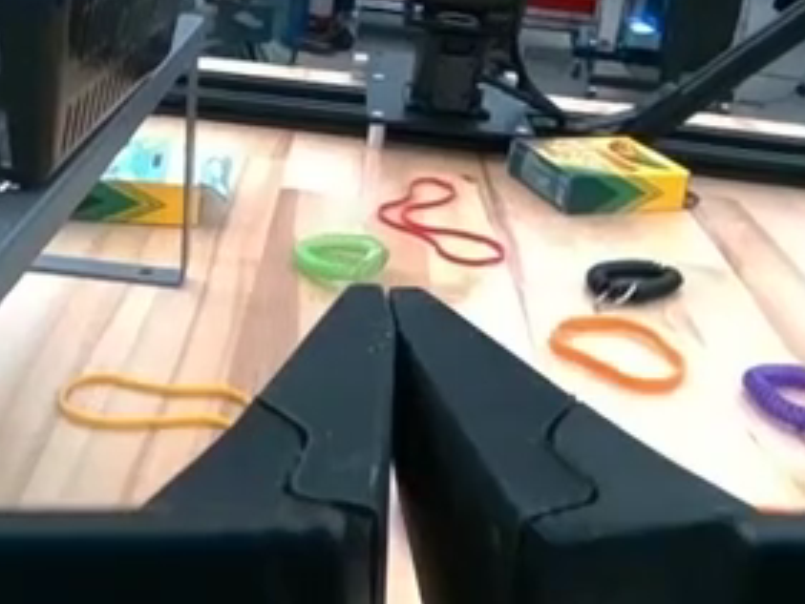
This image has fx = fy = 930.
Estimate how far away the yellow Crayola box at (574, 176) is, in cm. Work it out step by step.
Physical size ~ 11.7 cm
Edge pixels: (511, 176), (688, 176)
Size in pixels = 688 - 511 = 177 px
Depth = focal length * physical size / size in pixels = 930 * 11.7 / 177 = 61.5 cm
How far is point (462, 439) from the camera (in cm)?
7.1
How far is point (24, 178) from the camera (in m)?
0.227
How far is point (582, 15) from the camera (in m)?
3.958
